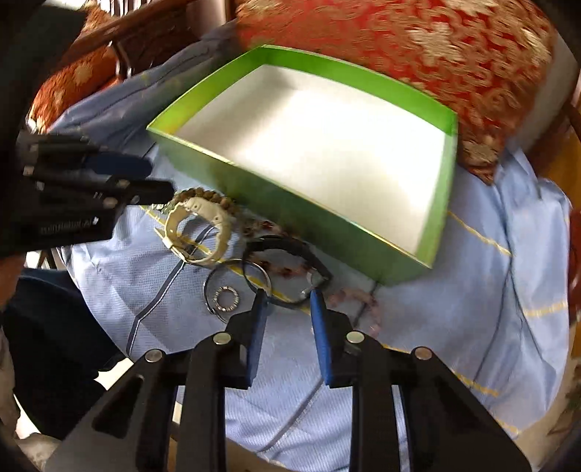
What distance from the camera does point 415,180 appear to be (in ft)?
0.729

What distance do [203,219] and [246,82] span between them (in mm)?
206

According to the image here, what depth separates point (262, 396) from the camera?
15.0 cm

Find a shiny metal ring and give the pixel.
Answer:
(226,299)

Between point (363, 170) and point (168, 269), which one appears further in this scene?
point (363, 170)

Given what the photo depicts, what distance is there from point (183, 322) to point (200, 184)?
0.145 m

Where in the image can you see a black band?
(288, 244)

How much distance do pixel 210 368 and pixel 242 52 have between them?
40.9 centimetres

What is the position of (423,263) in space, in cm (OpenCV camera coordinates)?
(8.2, 1.7, 12.2)

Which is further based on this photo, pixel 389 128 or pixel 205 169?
pixel 389 128

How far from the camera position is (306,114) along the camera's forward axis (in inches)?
10.51

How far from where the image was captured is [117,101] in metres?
0.193

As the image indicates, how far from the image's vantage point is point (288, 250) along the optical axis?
0.643 feet

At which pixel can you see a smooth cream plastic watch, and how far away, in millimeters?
[204,233], 209 millimeters

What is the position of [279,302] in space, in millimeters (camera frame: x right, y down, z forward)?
(-9, 55, 181)

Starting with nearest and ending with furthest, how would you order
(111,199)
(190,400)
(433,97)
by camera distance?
(190,400), (111,199), (433,97)

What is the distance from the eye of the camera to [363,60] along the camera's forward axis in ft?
0.646

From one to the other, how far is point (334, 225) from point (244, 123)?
19.9 cm

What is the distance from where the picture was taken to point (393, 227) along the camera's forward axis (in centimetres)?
20.5

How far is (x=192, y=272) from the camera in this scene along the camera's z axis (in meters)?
0.195
